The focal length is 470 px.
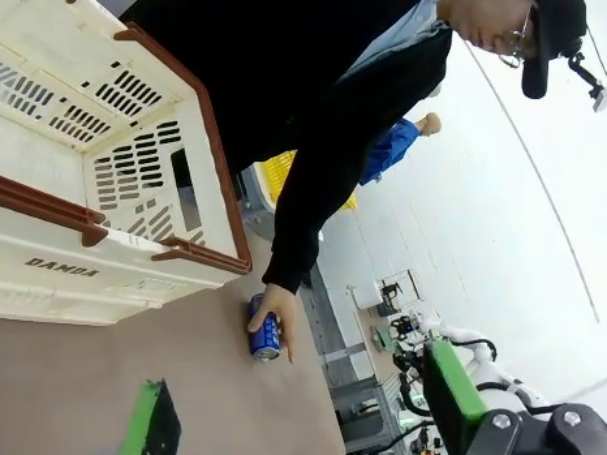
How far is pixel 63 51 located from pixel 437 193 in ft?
14.277

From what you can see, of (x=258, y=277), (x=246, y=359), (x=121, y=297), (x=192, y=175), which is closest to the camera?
(x=121, y=297)

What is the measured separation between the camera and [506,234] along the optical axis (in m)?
4.167

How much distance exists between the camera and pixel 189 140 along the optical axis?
54.3cm

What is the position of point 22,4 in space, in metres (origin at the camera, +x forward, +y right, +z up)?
(0.339, -0.251, 0.202)

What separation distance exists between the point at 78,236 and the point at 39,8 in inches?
9.43

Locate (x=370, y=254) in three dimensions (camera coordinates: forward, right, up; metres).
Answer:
(4.675, 0.671, -0.273)

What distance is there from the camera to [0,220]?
0.736 feet

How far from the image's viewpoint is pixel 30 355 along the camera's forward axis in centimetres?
40.5

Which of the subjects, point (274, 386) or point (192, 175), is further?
point (274, 386)

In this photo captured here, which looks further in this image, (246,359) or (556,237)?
(556,237)

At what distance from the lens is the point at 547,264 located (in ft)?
13.024

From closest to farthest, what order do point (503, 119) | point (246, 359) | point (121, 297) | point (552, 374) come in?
point (121, 297)
point (246, 359)
point (552, 374)
point (503, 119)

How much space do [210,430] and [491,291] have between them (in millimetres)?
3981

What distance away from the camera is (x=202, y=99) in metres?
0.554

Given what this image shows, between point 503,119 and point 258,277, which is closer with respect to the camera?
point 258,277

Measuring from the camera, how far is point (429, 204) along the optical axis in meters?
4.499

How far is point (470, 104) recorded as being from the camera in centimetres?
444.1

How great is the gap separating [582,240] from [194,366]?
4.203 m

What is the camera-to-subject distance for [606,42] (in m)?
3.828

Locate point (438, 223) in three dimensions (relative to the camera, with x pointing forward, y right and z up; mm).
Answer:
(4438, 1304, 36)

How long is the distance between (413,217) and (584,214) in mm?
1686

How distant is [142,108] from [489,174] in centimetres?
426.3
